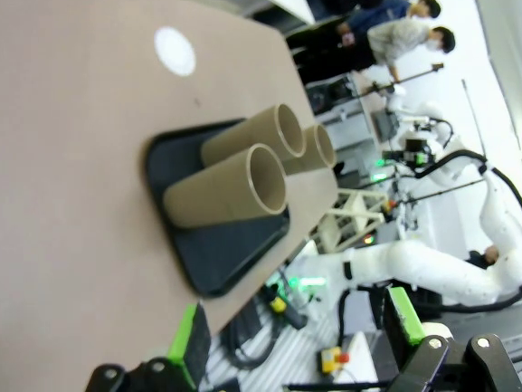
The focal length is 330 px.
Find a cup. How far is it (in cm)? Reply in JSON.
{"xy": [242, 187], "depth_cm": 36.7}
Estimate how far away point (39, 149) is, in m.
0.309
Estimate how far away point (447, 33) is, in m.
2.030
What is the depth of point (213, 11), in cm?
71.3
